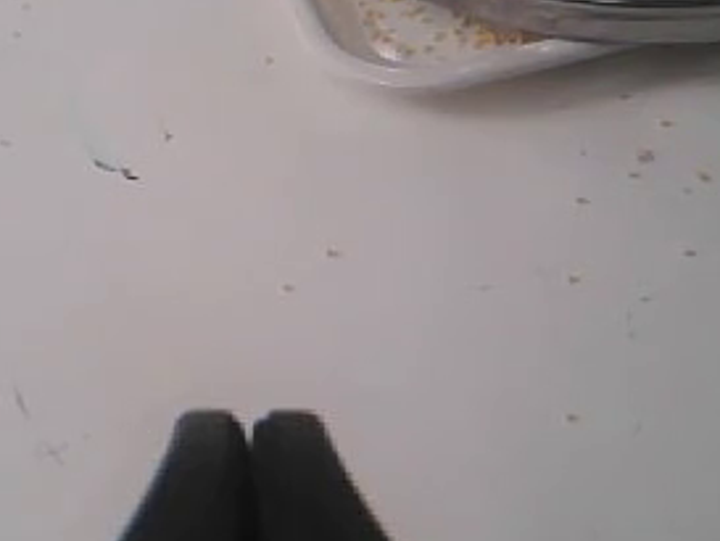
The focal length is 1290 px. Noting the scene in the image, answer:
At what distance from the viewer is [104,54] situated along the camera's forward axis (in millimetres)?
345

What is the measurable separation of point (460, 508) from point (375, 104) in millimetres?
115

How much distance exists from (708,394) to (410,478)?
0.205ft

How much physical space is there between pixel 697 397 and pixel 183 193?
0.124 metres

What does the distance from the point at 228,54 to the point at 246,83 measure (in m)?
0.013

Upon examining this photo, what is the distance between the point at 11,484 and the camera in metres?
0.259

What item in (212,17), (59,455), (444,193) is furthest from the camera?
(212,17)

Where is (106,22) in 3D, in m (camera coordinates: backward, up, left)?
(-0.354, 0.069, 0.070)

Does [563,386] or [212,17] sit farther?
[212,17]

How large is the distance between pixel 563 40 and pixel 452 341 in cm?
9.0

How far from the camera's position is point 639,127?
32.1 centimetres

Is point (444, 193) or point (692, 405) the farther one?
point (444, 193)

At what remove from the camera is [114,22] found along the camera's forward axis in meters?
0.354

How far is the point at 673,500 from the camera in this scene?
25.6 centimetres

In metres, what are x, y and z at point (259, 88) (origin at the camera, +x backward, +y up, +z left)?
(-0.334, 0.047, 0.026)

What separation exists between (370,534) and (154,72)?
0.262 meters

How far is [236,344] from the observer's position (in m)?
0.281

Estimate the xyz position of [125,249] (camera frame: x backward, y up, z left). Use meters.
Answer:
(-0.299, 0.005, 0.054)

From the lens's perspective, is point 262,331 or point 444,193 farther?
point 444,193

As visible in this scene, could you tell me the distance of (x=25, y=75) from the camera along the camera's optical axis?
1.118ft

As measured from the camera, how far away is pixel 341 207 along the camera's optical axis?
0.307m

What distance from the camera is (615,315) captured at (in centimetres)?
28.4

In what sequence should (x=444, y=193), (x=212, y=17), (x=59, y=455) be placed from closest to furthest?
(x=59, y=455), (x=444, y=193), (x=212, y=17)
